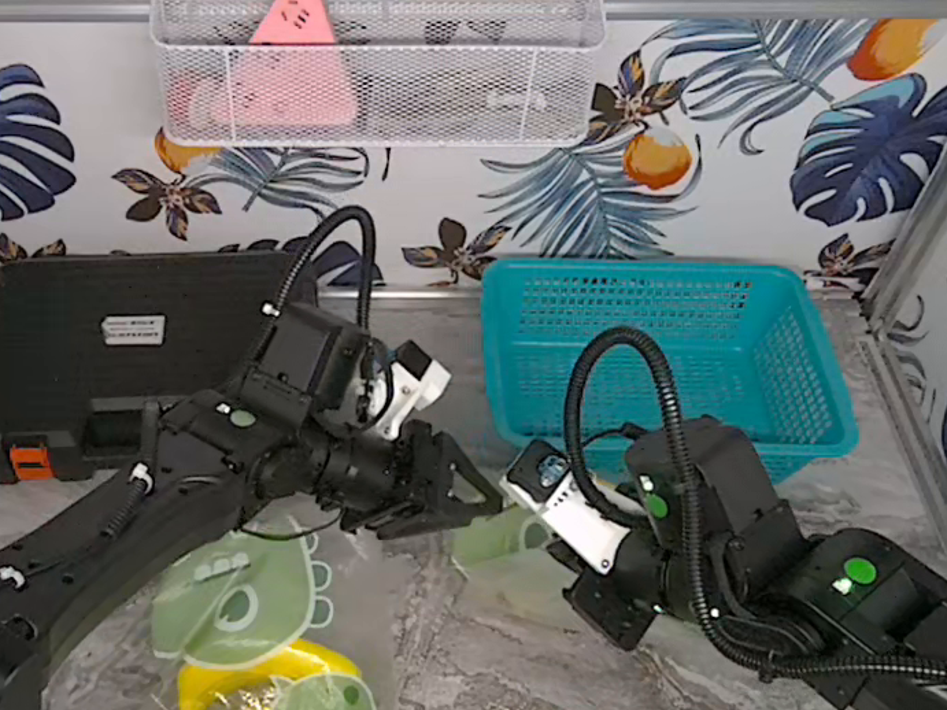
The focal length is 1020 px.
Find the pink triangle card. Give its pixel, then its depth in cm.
(291, 73), 92.9 cm
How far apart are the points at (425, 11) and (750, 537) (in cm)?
60.0
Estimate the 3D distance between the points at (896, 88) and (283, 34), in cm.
64.4
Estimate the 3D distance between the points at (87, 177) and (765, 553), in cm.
85.6
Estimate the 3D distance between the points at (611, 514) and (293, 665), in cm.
32.4
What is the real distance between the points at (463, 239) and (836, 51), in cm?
43.3
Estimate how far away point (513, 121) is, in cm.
93.1
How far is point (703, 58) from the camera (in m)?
1.02
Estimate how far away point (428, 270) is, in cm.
125.8
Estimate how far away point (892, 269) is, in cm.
120.5
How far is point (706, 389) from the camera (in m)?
1.16
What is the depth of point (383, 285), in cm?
128.7
